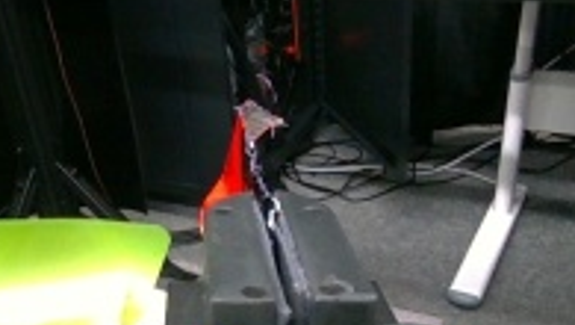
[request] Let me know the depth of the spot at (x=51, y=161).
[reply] The depth is 1440 millimetres.
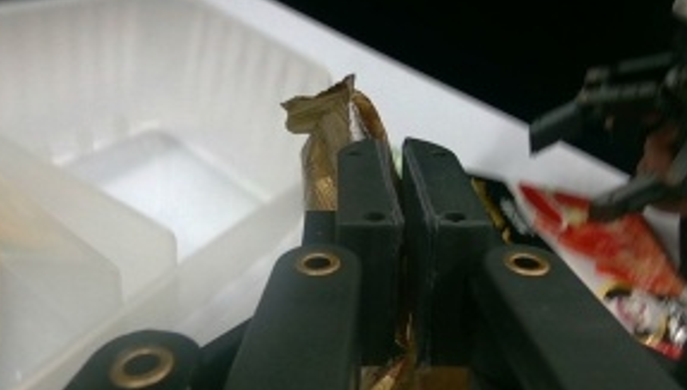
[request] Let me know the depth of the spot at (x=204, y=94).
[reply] The depth is 322 millimetres.
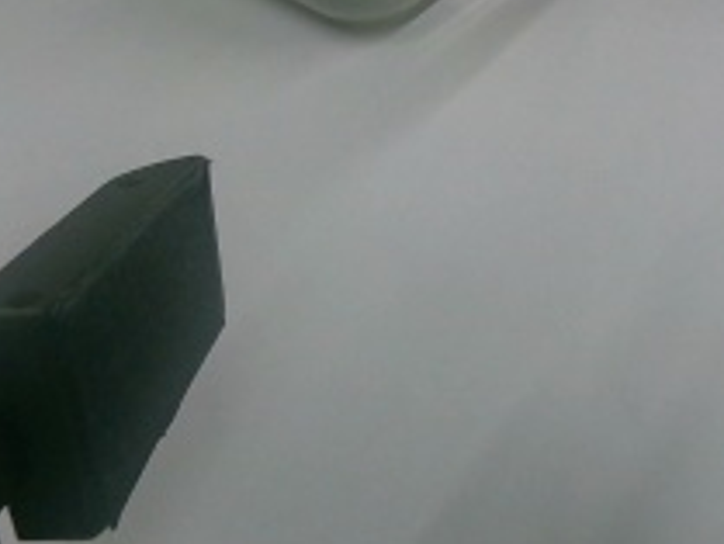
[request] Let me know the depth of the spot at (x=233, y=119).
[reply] The depth is 217 millimetres.
